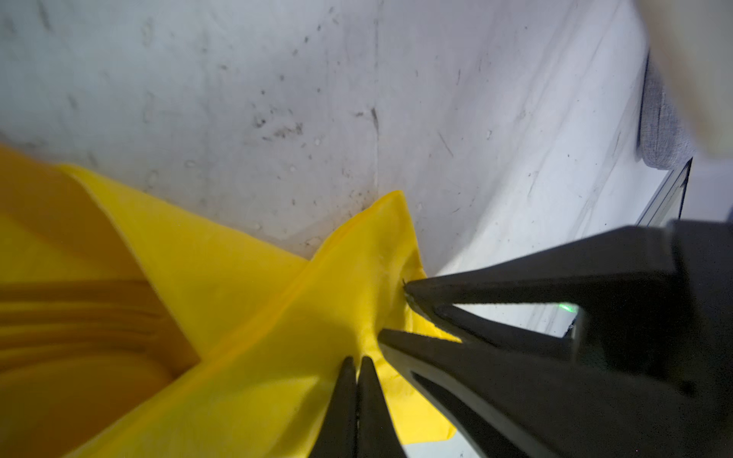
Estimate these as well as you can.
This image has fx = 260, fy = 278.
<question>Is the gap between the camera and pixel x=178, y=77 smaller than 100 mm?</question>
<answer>Yes</answer>
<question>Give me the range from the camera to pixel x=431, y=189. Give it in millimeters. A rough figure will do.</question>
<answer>Approx. 114 mm</answer>
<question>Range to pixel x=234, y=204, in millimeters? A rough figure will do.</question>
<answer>Approx. 74 mm</answer>
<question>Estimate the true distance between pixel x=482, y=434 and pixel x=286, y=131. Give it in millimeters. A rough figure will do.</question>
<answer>Approx. 107 mm</answer>
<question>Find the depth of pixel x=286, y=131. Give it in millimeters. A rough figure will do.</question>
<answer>Approx. 77 mm</answer>
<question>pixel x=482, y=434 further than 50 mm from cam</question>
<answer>Yes</answer>
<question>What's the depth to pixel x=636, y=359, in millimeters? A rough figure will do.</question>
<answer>Approx. 73 mm</answer>
